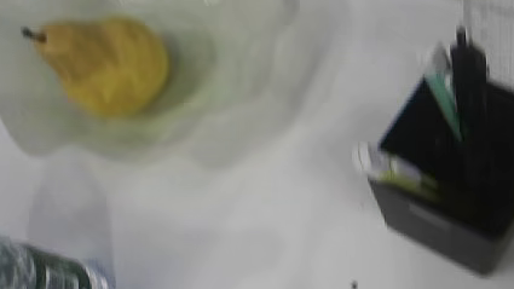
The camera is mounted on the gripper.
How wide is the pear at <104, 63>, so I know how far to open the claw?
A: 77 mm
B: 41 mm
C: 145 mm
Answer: A
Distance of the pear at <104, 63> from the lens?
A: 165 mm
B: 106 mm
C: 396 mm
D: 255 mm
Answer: C
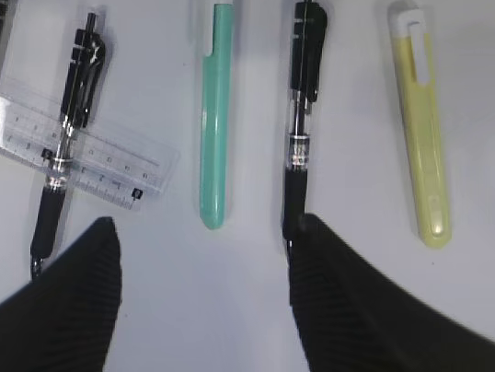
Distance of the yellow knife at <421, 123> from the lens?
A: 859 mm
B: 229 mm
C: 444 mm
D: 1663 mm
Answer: B
